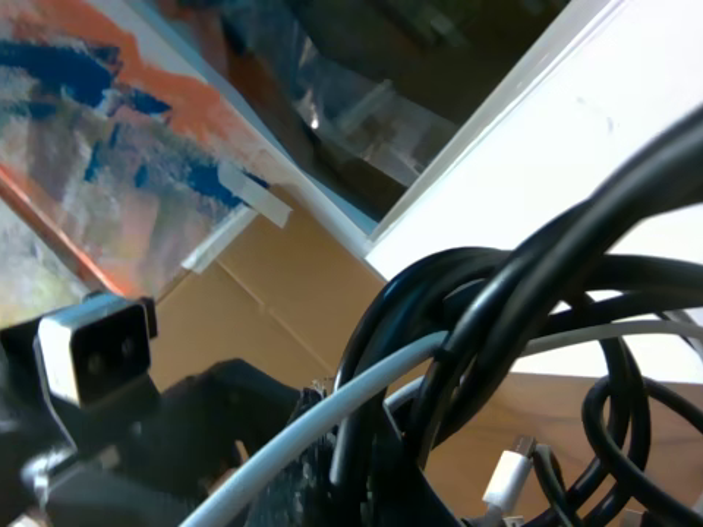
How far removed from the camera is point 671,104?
324 mm

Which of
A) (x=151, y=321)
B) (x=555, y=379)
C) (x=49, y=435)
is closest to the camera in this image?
(x=151, y=321)

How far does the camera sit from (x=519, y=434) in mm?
728

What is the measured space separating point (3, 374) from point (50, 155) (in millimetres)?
925

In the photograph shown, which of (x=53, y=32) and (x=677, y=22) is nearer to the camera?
(x=677, y=22)

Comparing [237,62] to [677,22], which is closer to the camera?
[677,22]

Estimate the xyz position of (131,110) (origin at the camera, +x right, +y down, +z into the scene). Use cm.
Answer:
(-50.3, -35.0, 105.8)

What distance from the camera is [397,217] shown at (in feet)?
2.647

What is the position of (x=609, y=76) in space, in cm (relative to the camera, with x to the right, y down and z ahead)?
(18.3, -13.2, 34.1)

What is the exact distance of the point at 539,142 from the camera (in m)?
0.434

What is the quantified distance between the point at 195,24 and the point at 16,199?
22.70 inches

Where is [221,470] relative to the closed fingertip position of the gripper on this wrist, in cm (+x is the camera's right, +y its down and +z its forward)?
(-6.8, 8.0, 16.5)

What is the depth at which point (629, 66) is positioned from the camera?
1.068 feet

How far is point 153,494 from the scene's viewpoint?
0.602 feet

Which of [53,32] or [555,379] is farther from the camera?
[53,32]

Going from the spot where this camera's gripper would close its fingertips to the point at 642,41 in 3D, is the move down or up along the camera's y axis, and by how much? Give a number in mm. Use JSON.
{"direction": "up", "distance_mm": 176}

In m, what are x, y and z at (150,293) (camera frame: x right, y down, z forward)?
(-0.427, 0.063, 0.988)

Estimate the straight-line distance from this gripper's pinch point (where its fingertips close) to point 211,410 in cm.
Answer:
18.8

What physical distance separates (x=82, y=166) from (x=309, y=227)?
51.9 cm

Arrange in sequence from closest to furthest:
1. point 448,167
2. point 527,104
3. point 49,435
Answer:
point 49,435 < point 527,104 < point 448,167

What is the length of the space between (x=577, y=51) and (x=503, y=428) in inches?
24.18

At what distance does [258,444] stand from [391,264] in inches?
28.50

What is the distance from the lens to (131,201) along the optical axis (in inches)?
40.09

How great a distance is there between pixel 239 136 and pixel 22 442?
903mm

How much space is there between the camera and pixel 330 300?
1.033 metres

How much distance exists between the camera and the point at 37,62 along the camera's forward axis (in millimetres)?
1040

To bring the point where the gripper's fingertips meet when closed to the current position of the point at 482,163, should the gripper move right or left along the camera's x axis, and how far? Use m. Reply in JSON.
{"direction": "right", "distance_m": 0.145}
